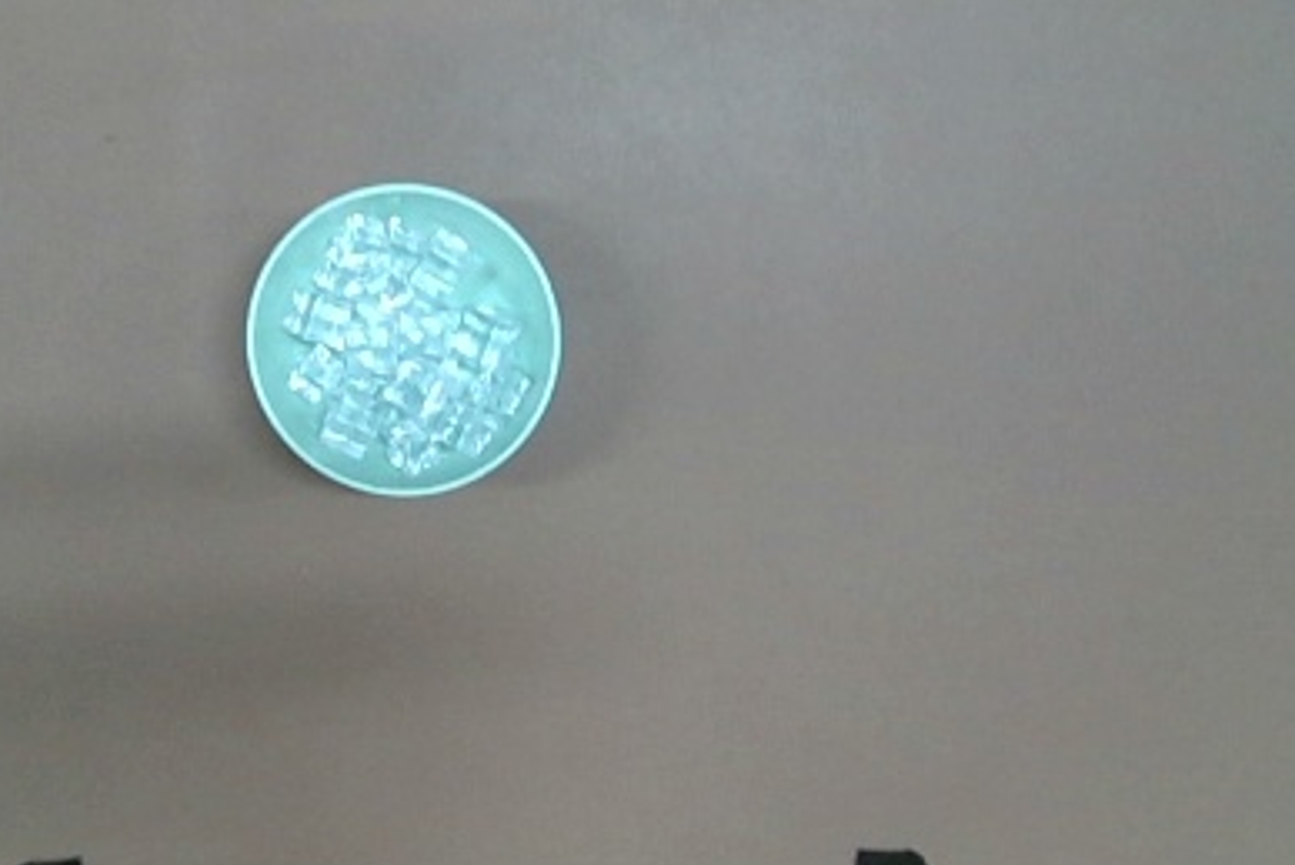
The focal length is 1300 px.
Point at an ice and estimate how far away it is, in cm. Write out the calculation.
Pixel: (402, 345)
Opposite edges: (332, 244), (467, 455)
Size in the image = √((467 − 332)² + (455 − 244)²) = 250 px
True size ≈ 11.1 cm
Distance = focal length × true size ÷ size in the image = 1300 × 11.1 ÷ 250 = 57.7 cm
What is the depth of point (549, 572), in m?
0.624
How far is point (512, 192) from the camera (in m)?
0.600
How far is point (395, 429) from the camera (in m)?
0.583
